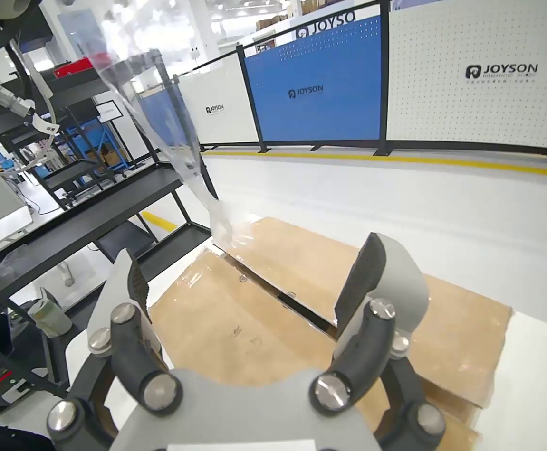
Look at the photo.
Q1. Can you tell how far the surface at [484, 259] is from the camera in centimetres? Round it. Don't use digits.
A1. one hundred ten centimetres

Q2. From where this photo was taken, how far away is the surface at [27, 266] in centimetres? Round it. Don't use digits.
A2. forty-nine centimetres

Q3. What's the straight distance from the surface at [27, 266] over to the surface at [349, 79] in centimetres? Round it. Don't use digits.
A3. two hundred forty-five centimetres

